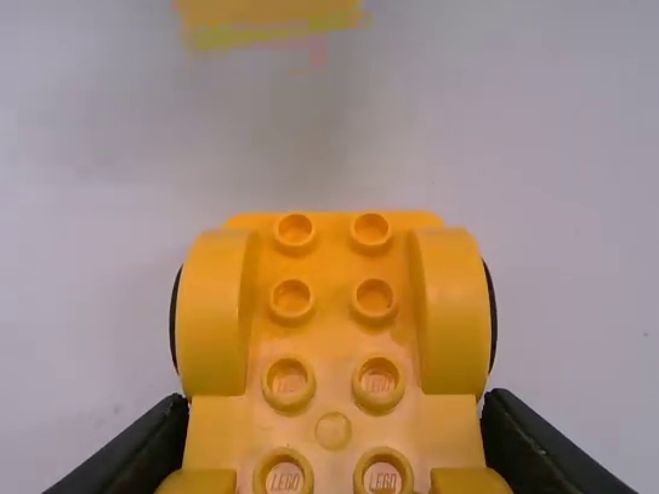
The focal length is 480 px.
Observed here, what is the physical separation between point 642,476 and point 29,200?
0.171 meters

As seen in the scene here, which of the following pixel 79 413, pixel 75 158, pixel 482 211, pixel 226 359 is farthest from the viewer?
pixel 75 158

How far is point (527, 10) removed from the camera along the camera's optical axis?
0.581 ft

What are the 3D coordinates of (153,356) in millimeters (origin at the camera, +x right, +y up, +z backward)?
(-42, -26, -114)

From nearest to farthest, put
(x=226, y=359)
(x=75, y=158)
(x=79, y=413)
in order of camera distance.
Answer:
1. (x=226, y=359)
2. (x=79, y=413)
3. (x=75, y=158)

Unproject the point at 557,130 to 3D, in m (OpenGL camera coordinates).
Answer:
(0.070, 0.036, -0.144)

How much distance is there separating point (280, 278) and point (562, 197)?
0.087 meters

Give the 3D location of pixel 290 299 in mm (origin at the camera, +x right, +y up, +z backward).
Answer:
(-7, -10, -92)

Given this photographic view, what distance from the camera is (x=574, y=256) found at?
121 millimetres

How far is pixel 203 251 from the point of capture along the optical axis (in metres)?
0.088

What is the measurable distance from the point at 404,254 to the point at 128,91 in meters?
0.123

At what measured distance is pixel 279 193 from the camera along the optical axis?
138 mm

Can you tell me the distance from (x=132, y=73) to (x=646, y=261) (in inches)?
6.83

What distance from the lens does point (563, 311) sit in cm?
11.3

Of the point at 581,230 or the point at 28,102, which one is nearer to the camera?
the point at 581,230

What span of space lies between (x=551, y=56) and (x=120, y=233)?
0.152m

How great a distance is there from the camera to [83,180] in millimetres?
145

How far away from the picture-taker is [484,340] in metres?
0.080

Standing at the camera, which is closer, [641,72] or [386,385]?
[386,385]

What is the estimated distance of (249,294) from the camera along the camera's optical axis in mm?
88

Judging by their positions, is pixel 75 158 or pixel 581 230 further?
pixel 75 158

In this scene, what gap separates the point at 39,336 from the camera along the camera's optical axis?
4.66 inches

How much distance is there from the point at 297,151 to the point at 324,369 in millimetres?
80
